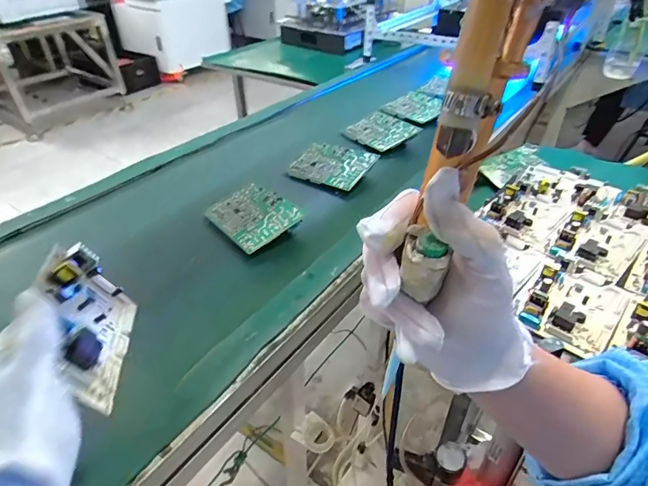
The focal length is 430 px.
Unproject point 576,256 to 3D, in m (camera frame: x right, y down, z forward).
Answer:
(0.324, 0.017, 0.547)

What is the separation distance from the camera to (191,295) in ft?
1.942

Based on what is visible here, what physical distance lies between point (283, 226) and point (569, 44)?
99.1 cm

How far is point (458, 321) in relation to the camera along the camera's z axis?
9.36 inches

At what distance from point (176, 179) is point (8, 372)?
22.13 inches

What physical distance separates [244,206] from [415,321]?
426 millimetres

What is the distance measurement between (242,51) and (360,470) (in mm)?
1322

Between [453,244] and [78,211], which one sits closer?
[453,244]

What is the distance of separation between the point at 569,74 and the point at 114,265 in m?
1.377

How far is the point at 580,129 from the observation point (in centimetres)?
208.2

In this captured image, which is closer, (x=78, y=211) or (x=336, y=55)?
(x=78, y=211)

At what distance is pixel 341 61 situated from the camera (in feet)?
4.964

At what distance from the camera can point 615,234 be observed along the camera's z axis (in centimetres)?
59.2

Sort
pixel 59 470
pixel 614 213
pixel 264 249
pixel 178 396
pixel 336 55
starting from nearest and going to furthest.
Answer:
pixel 59 470 → pixel 178 396 → pixel 264 249 → pixel 614 213 → pixel 336 55

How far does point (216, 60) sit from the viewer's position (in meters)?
1.424

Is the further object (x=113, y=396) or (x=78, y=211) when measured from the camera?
(x=78, y=211)

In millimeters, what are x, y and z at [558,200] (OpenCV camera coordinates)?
(366, -67, 665)

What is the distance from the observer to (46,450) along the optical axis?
10.33 inches

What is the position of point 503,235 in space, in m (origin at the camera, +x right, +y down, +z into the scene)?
(0.249, -0.010, 0.589)

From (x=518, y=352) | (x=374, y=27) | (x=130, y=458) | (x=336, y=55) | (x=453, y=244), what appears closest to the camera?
(x=453, y=244)

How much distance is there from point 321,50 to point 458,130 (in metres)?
1.454

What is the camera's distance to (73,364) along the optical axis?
0.339m

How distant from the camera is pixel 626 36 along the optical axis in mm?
929
